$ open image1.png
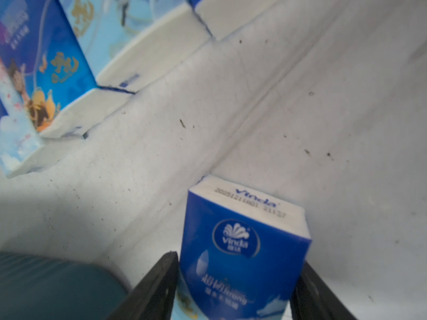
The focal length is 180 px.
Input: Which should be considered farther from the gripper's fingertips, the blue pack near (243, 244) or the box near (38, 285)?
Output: The box
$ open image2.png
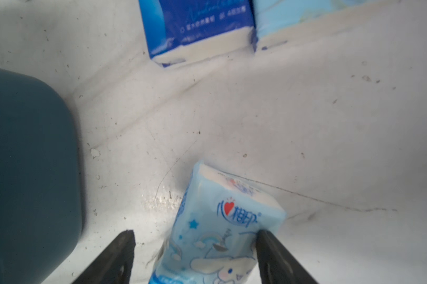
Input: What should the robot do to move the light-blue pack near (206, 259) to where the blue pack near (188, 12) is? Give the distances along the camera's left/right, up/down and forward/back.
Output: Left 0.9 cm / up 11.2 cm / back 1.2 cm
